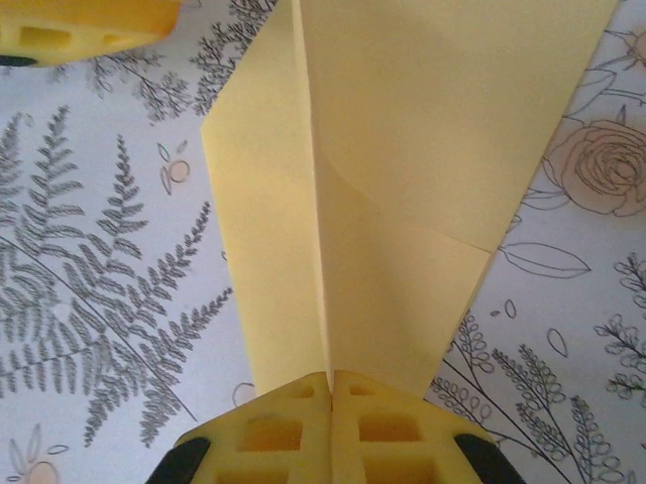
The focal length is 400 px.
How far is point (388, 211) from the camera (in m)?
0.109
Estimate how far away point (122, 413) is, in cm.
11.4
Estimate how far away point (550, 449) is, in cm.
9.2
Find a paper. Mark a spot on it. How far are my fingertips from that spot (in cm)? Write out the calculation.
Where the fingertips would meet: pixel (330, 391), depth ≈ 9.3 cm
Paper: pixel (420, 111), depth ≈ 11.4 cm
Forward = object depth - fingertip depth = 11.4 - 9.3 = 2.1 cm
Right of the fingertips ≈ 2.6 cm
Down from the fingertips ≈ -7.3 cm
Total distance = sqrt(forward^2 + right^2 + down^2) = sqrt(2.1^2 + 2.6^2 + (-7.3)^2) = 8.0 cm
